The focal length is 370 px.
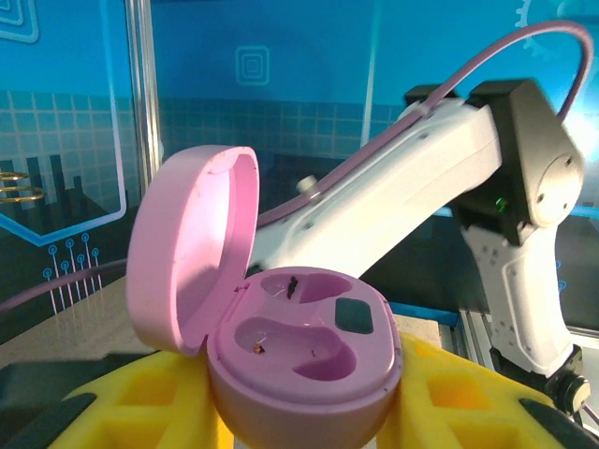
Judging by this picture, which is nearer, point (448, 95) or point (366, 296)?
point (366, 296)

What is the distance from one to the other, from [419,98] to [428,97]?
0.011m

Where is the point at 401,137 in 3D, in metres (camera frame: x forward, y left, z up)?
(0.242, -0.068, 0.057)

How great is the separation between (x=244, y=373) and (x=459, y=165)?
21.5cm

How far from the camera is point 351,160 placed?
24.1 centimetres

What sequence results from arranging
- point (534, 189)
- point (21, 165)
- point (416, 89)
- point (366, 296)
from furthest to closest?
point (21, 165) > point (416, 89) > point (534, 189) > point (366, 296)

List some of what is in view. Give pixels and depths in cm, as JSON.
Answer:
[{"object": "lilac charging case", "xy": [299, 365], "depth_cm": 6.6}]

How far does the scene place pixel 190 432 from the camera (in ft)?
0.179

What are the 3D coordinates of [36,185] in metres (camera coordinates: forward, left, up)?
(0.627, 0.456, 0.067)

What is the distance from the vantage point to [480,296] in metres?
0.750

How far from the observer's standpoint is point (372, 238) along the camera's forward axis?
223mm

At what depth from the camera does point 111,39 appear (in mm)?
738

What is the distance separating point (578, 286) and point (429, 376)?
0.809 meters

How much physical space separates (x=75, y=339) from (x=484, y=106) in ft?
2.264

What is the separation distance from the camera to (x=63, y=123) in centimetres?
65.8

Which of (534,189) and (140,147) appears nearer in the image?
(534,189)

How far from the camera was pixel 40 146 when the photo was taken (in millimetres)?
624

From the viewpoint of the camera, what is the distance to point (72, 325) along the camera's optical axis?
656mm
